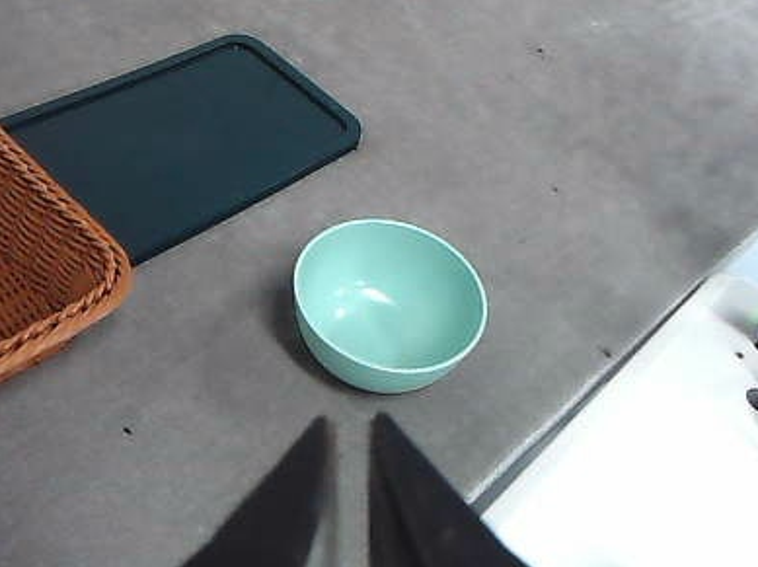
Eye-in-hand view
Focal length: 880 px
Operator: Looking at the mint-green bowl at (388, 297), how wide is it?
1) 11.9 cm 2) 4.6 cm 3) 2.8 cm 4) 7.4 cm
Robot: 1
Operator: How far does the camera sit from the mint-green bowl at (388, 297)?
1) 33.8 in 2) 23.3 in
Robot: 2
